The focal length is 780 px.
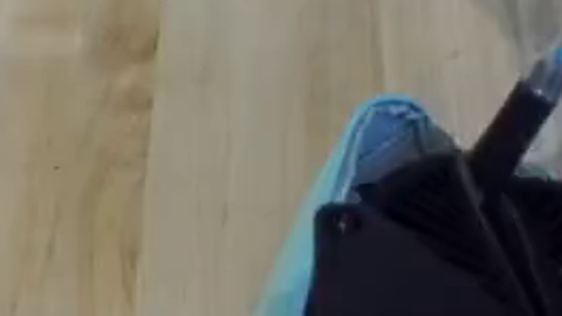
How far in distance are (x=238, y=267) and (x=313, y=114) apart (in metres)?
0.101

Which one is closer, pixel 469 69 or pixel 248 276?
pixel 248 276

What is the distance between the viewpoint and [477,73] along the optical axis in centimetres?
46.9

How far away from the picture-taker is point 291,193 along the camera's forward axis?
0.439 m

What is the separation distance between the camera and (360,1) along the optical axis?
49.1 cm

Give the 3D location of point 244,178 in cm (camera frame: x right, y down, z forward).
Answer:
(-2.0, 1.1, 44.3)

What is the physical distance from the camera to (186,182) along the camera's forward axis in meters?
0.442

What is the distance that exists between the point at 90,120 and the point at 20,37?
7.6 cm

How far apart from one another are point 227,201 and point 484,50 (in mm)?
185

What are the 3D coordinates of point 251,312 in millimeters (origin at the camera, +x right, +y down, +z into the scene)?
(-15, 80, 411)

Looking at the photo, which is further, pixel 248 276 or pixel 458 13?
pixel 458 13

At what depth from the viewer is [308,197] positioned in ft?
1.434

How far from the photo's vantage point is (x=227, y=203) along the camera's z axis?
0.436m

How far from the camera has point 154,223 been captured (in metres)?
0.432

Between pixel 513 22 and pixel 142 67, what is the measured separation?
0.234 meters

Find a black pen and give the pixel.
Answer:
[528,103]

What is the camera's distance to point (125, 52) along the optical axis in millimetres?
476
